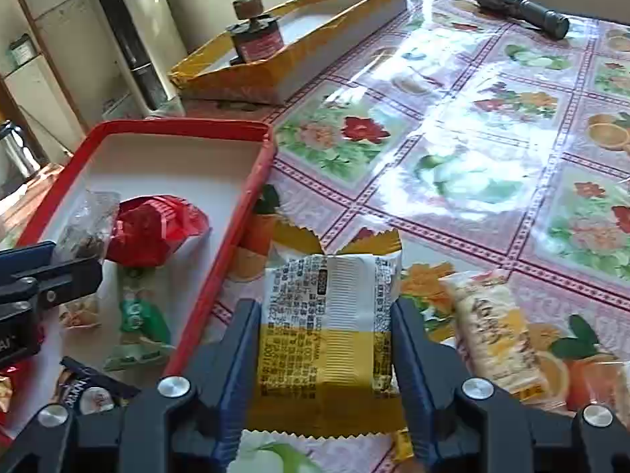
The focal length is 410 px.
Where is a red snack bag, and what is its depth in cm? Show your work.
Location: (153, 227)
Edges: (157, 195), (157, 266)
Size in pixels = 266 - 195 = 71 px
Actual size ~ 4.3 cm
Distance from the camera = focal length * actual size / size in pixels = 410 * 4.3 / 71 = 24.8 cm
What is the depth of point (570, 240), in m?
0.238
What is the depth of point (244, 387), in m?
0.089
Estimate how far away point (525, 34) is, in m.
0.467
